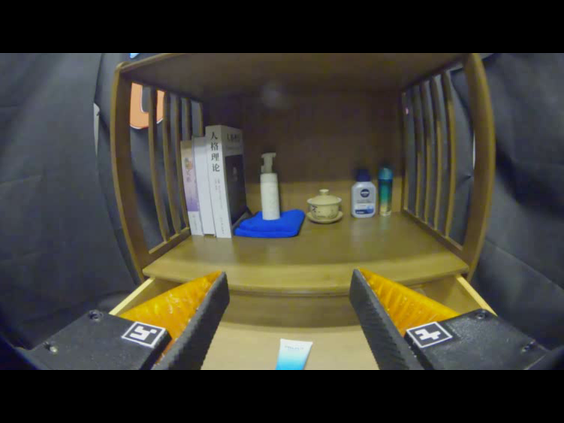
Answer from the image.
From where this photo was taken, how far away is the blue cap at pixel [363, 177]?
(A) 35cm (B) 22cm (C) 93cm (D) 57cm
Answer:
(D) 57cm
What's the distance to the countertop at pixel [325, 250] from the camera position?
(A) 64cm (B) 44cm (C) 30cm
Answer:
(B) 44cm
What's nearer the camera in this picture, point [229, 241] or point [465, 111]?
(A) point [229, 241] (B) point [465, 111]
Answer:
(A) point [229, 241]
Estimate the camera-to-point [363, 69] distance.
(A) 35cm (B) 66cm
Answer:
(A) 35cm
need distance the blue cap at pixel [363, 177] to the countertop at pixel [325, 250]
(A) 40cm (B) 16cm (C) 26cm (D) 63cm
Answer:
(C) 26cm
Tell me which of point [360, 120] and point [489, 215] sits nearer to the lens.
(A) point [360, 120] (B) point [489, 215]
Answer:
(B) point [489, 215]
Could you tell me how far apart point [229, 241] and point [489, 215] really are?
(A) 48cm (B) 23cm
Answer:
(A) 48cm
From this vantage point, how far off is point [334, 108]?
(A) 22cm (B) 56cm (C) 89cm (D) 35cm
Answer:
(B) 56cm
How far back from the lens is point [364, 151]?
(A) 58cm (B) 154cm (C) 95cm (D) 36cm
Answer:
(A) 58cm
